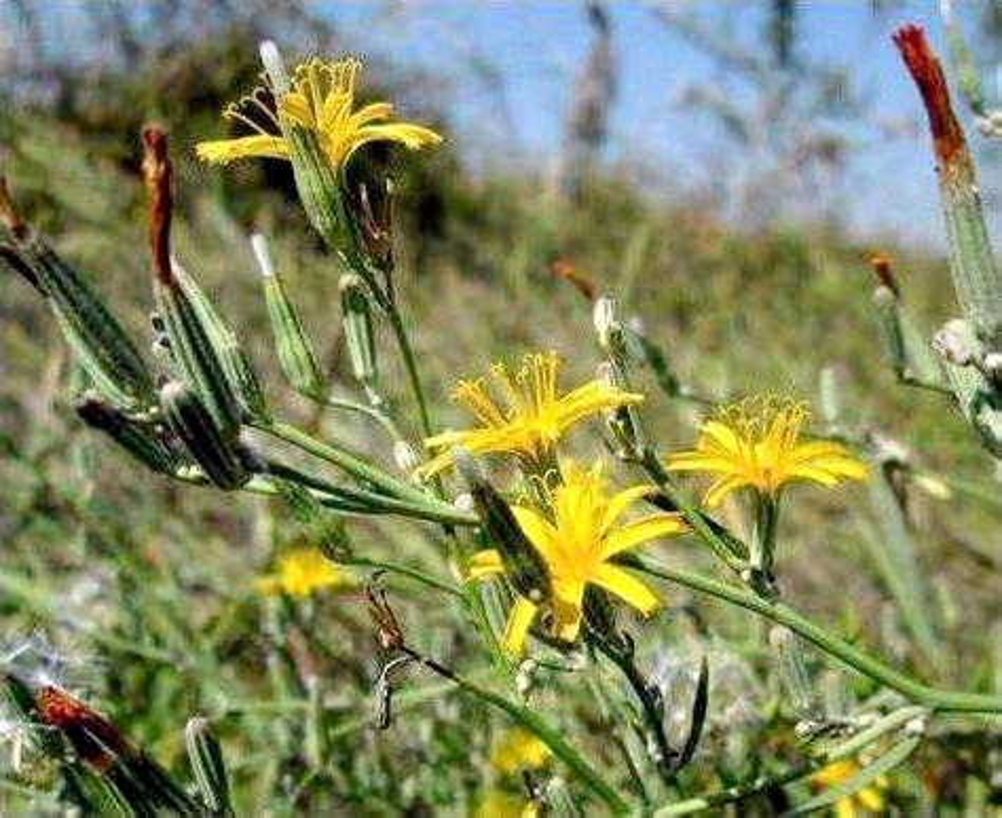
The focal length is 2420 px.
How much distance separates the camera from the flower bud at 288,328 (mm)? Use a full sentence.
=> The camera is separated from the flower bud at 288,328 by 184 mm.
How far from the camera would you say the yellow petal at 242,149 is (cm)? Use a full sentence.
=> Seen from the camera, the yellow petal at 242,149 lies at a depth of 17.9 cm.
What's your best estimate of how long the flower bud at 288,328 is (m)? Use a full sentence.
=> End to end, the flower bud at 288,328 spans about 0.013 m.
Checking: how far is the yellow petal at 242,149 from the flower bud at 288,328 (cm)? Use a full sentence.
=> As the crow flies, the yellow petal at 242,149 to the flower bud at 288,328 is 1.4 cm.
